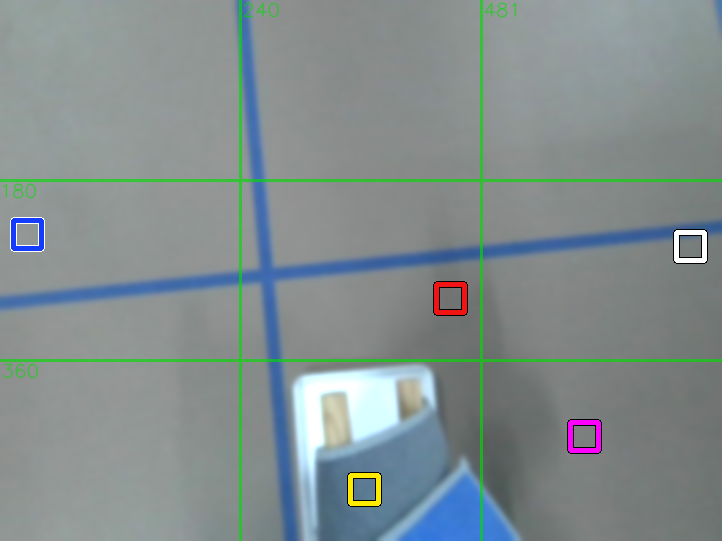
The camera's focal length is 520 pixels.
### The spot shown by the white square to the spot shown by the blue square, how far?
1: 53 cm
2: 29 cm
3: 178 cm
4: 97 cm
1

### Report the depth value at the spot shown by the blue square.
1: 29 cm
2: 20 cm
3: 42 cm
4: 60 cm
3

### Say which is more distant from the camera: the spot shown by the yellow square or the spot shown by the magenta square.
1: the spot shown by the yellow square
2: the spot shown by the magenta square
2

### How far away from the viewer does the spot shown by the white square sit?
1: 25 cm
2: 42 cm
2

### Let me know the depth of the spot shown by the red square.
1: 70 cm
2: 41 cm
2

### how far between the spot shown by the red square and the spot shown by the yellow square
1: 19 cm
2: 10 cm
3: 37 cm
1

